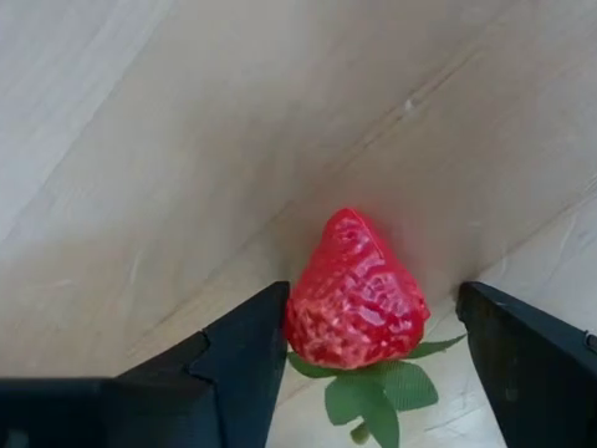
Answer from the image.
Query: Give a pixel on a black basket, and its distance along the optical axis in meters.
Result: I can't see the black basket here.
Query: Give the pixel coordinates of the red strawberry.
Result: 356,296
